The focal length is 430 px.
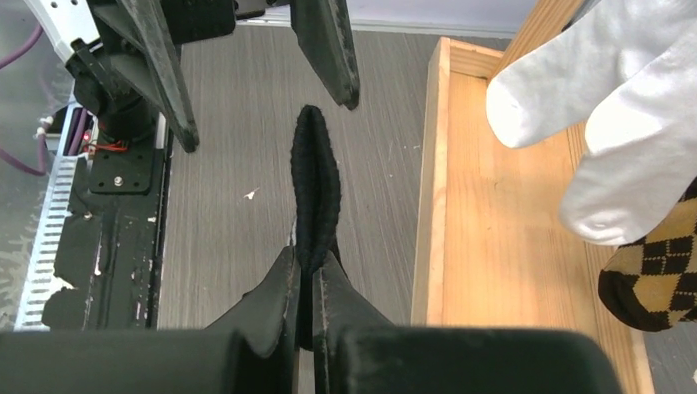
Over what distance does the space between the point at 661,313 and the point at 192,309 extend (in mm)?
442

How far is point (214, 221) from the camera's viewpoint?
50.4 centimetres

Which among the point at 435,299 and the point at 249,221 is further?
the point at 249,221

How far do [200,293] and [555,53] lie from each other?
0.408 metres

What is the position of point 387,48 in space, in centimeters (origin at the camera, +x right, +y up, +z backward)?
(6.2, 24.4, -72.2)

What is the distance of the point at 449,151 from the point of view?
2.043ft

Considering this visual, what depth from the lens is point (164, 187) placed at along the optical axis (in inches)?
20.27

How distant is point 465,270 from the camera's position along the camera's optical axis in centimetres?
53.1

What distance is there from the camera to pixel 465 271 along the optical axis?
1.741 feet

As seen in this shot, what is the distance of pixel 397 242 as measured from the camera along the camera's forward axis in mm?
539

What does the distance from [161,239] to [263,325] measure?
0.447 metres

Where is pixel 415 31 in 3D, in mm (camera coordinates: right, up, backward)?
(114, 285, -761)

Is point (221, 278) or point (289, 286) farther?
point (221, 278)

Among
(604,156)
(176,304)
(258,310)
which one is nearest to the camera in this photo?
(258,310)

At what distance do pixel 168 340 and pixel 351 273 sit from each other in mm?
480

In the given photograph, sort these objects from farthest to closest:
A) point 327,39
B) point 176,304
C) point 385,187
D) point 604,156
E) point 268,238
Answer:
1. point 385,187
2. point 268,238
3. point 176,304
4. point 604,156
5. point 327,39

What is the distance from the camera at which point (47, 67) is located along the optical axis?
1.866 ft

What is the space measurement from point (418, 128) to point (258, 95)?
0.237 m

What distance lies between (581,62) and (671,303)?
0.718 feet

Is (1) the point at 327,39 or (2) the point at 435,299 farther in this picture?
(2) the point at 435,299

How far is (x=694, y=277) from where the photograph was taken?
0.366 meters

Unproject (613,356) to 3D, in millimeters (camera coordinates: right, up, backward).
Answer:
(290, -176, -493)

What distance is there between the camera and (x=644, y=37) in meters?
0.306
